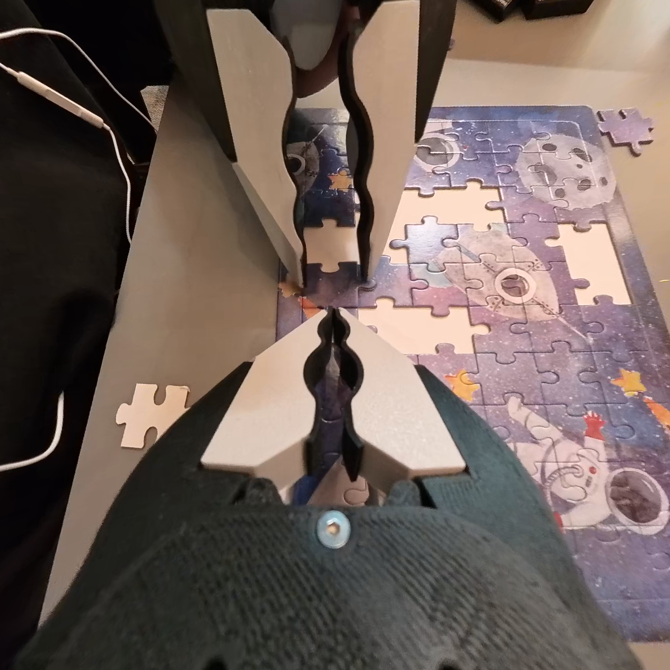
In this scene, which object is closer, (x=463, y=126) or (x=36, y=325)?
(x=36, y=325)

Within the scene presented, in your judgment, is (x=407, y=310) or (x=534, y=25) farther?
(x=534, y=25)

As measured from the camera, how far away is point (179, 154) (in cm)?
18.9

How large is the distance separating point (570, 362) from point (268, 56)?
0.192 metres

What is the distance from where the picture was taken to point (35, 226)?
0.455 ft

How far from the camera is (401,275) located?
16.5 cm

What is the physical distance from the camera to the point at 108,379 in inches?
5.84

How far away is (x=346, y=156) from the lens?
0.617 feet

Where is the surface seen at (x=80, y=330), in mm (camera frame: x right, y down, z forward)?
(-133, -2, 147)

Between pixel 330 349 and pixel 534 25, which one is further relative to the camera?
pixel 534 25

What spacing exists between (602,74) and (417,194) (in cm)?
18.1

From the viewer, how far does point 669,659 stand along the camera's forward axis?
0.382 ft

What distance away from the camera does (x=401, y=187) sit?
128 mm

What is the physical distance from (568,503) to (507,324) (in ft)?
0.293

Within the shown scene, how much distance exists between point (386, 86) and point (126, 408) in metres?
0.186

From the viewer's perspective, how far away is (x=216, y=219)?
175mm

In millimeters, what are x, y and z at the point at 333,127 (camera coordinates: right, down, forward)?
(-1, -144, 195)
